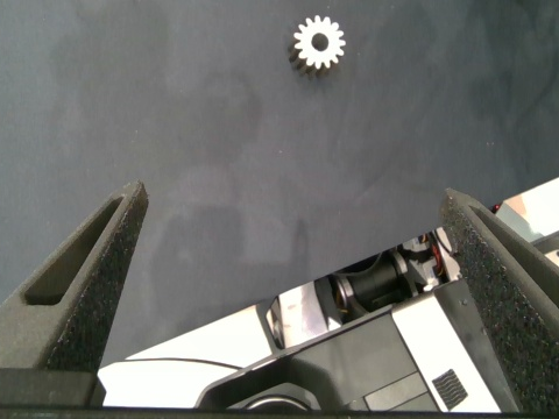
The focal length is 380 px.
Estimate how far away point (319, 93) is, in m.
0.332
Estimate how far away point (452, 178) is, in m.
0.355
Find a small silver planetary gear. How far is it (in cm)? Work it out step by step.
Pixel: (317, 47)
Edge pixels: (295, 41), (343, 50)
Apparent span = sqrt((343 - 295)**2 + (50 - 41)**2) = 49 px
Actual span ~ 4.0 cm
Distance from the camera = focal length * actual span / apparent span = 380 * 4.0 / 49 = 31.0 cm
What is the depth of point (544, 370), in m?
0.076
